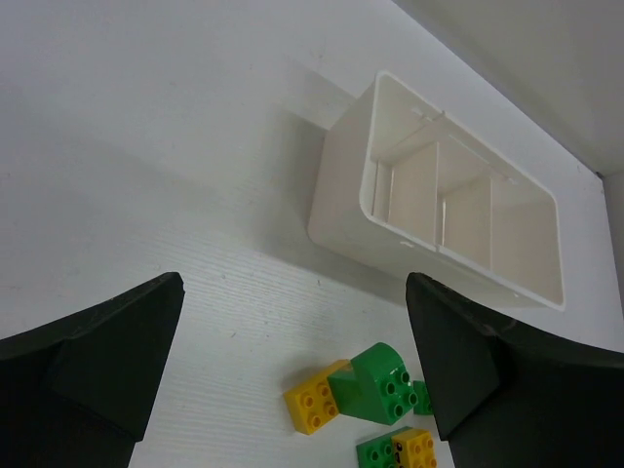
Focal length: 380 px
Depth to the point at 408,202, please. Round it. Looks like 0.38 m.
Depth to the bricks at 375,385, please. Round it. Looks like 0.26 m.
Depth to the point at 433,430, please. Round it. Looks like 0.38 m.
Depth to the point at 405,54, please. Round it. Looks like 0.50 m.
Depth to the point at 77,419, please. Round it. Looks like 0.08 m.
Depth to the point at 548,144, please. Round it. Looks like 0.69 m.
